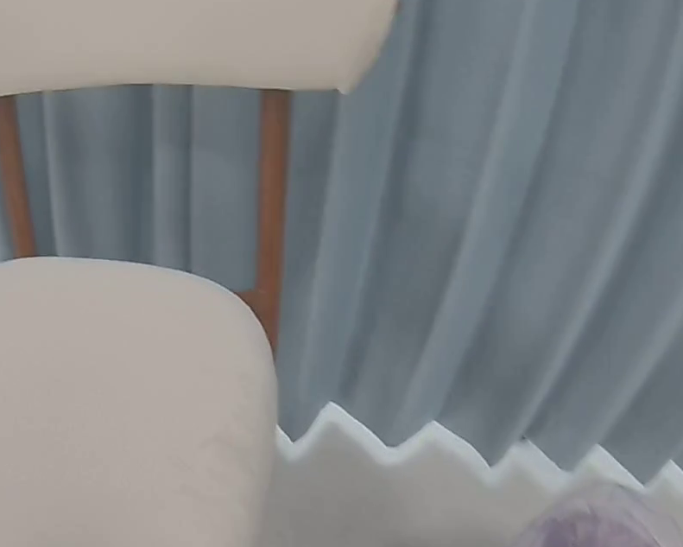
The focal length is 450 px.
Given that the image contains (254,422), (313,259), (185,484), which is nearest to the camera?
(185,484)

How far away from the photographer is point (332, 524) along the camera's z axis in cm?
65.7

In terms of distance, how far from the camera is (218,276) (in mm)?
661

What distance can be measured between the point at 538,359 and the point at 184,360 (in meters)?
0.603

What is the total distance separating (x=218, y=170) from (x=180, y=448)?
1.441 feet

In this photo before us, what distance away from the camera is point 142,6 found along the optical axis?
343 millimetres

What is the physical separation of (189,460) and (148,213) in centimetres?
53.3

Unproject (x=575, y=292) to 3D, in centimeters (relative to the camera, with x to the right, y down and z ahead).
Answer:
(35.1, 1.5, 66.2)

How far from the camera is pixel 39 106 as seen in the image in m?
0.569

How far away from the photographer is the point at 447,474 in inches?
31.87

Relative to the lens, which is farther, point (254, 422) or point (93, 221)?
point (93, 221)

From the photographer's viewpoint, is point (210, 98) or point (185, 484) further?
point (210, 98)

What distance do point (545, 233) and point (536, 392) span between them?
0.839 feet

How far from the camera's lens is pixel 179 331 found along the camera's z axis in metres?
0.338

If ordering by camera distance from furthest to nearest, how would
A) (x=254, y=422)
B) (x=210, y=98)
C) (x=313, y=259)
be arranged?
(x=313, y=259) > (x=210, y=98) > (x=254, y=422)

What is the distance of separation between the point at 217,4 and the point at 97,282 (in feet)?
0.859

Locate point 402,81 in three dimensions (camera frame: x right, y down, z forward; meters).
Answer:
(0.092, -0.273, 0.646)

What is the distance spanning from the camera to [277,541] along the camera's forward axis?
61.1cm

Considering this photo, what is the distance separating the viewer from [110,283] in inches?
14.82

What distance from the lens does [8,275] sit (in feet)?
1.211

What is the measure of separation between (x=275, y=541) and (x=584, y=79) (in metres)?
0.813

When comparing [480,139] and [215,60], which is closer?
[215,60]

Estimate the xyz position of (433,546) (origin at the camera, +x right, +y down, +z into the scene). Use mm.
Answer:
(172, 436, 656)
